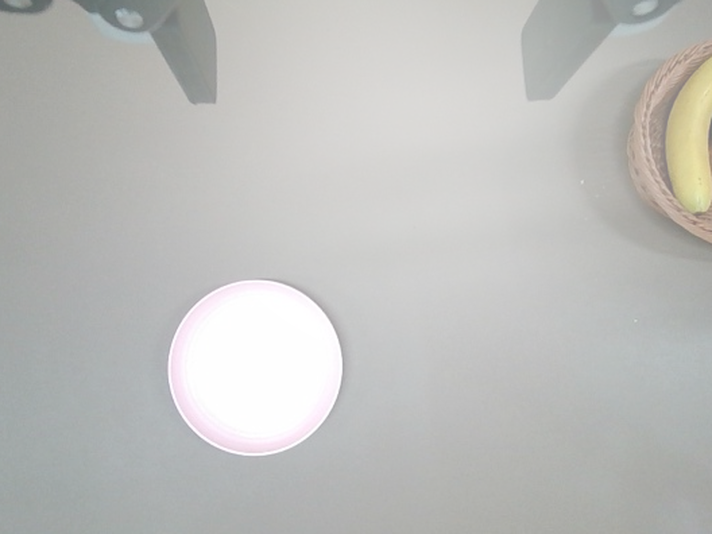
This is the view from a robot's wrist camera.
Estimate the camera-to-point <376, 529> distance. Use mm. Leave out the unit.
585

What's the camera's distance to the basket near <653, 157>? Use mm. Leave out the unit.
587

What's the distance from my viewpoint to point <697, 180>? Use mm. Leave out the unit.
592

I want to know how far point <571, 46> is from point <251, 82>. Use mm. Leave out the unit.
586

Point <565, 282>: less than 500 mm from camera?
no

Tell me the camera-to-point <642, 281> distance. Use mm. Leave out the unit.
639

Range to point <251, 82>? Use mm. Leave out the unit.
652

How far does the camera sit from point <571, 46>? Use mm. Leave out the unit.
123

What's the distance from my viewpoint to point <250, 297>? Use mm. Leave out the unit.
601

